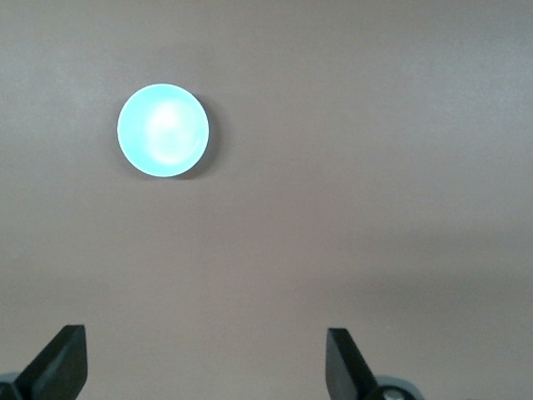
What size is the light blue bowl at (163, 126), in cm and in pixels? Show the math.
True span ≈ 12.1 cm
Edges: (163, 84), (163, 176)
Apparent span = 176 - 84 = 92 px
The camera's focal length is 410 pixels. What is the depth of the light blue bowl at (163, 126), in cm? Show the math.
Depth = focal length · true span / apparent span = 410 · 12.1 / 92 = 53.9 cm
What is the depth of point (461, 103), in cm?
54.9
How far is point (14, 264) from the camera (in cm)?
60.6
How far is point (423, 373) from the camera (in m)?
0.594
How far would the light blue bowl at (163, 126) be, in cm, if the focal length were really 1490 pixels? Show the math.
Depth = focal length · true span / apparent span = 1490 · 12.1 / 92 = 196.0 cm
